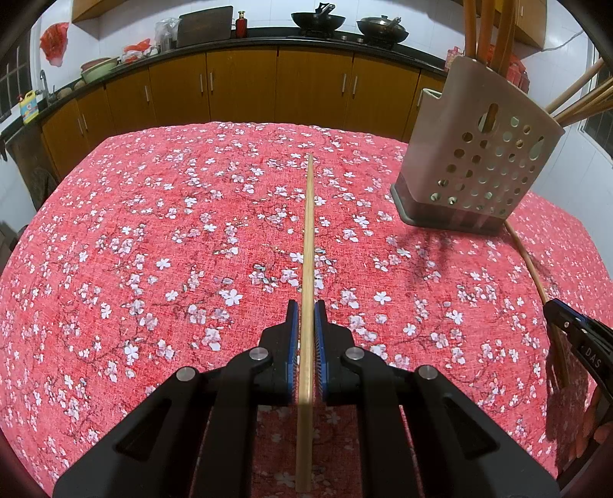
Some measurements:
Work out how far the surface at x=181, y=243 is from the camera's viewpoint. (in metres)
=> The surface at x=181, y=243 sits about 0.152 metres away.
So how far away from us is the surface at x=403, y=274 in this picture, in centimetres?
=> Looks like 15.3 centimetres.
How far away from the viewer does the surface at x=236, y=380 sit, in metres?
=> Maybe 0.062 metres.
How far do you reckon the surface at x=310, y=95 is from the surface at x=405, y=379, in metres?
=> ~1.308 metres
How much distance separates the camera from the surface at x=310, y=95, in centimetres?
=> Around 105.8 centimetres.
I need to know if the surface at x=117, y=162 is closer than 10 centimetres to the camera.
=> no
